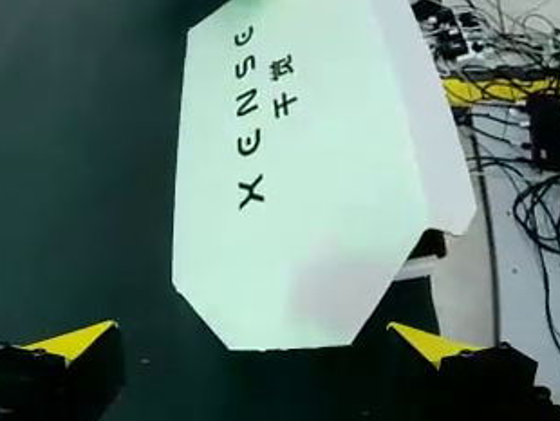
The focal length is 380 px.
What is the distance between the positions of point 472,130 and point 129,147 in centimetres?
94.3

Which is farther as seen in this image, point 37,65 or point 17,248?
point 37,65

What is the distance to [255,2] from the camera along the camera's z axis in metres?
0.223

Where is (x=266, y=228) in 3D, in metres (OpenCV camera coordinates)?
(-0.006, 0.008, 0.171)

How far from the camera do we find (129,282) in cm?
25.2

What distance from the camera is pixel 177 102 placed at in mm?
293

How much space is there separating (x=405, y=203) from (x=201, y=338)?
158mm

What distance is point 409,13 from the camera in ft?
0.587

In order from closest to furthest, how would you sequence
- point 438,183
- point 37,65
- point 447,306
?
1. point 438,183
2. point 37,65
3. point 447,306

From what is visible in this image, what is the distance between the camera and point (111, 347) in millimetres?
95

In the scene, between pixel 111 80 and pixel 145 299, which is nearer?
pixel 145 299

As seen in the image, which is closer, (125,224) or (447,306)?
(125,224)

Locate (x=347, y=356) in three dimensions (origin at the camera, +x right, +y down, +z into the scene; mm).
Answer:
(40, 85, 208)

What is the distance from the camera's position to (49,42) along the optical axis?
0.383 metres

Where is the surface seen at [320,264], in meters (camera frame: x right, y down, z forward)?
(0.016, 0.021, 0.149)

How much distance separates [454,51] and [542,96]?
1.073 ft

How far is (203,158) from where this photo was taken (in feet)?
0.693

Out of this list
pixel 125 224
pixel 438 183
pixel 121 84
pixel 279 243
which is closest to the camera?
pixel 438 183

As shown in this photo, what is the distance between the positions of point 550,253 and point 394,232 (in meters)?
0.892

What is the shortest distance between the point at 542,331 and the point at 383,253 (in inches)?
34.58

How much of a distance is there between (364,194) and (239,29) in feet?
0.484

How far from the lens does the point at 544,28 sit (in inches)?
41.73

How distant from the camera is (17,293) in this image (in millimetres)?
272
